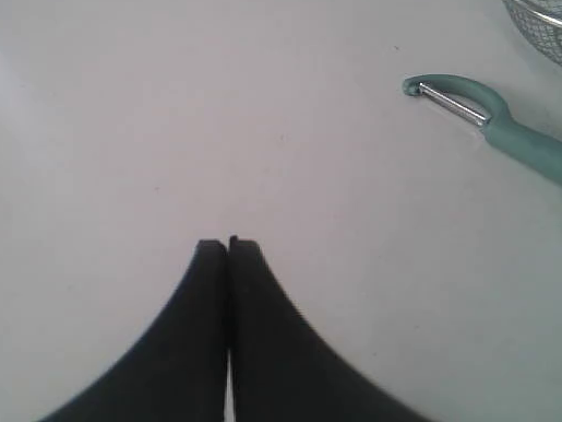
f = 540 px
the peeler @ (494, 121) depth estimate: 32 cm.
left or right the peeler @ (494, 121): Right.
